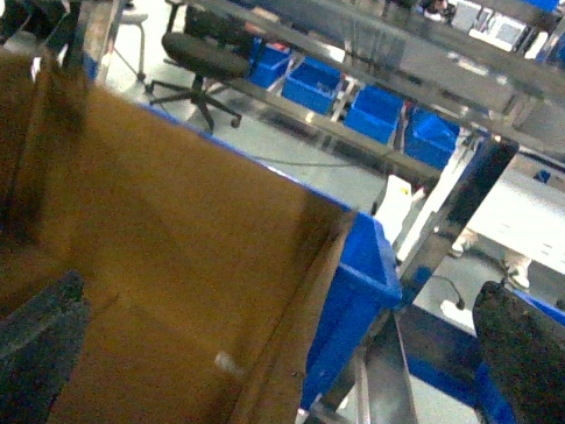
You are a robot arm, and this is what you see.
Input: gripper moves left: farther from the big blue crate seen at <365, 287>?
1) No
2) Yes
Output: 2
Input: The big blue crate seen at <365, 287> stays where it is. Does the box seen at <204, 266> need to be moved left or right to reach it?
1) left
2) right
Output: 2
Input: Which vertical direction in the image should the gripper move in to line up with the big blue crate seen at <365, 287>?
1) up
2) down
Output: 2
